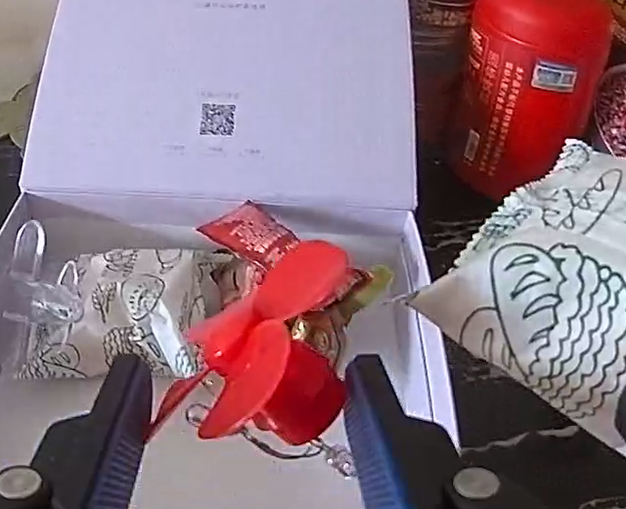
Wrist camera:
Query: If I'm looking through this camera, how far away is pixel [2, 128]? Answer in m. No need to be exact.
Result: From the lens, pixel [2, 128] is about 0.45 metres away.
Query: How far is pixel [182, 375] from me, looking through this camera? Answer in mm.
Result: Pixel [182, 375] sits 268 millimetres from the camera.
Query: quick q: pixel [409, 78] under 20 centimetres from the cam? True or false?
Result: False
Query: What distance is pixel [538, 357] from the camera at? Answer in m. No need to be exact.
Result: In camera coordinates, pixel [538, 357] has a depth of 0.12 metres.
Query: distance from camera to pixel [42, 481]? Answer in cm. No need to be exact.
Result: Pixel [42, 481] has a depth from the camera of 7 centimetres.
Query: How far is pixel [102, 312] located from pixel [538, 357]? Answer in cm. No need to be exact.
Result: Measured in 3D, the distance from pixel [102, 312] to pixel [538, 357] is 21 centimetres.
